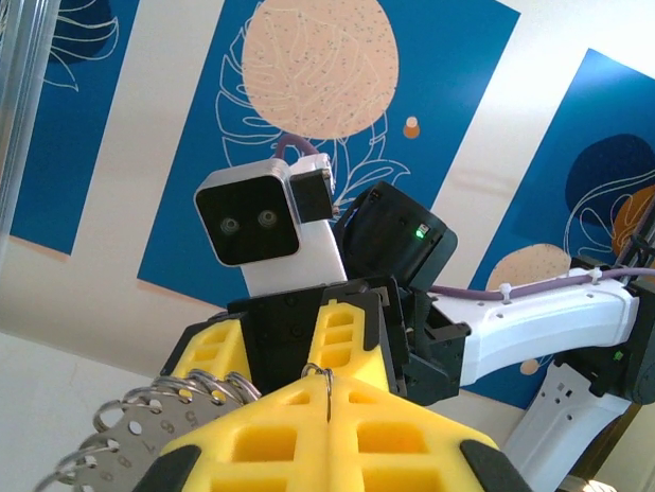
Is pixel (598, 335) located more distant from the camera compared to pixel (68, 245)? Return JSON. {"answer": false}
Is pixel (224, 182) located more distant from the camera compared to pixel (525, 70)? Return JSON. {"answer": false}
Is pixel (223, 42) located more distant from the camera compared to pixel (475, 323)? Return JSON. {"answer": true}
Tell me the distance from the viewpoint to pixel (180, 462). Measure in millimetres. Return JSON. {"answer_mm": 61}
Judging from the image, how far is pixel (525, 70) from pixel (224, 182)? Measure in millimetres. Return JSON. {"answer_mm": 639}
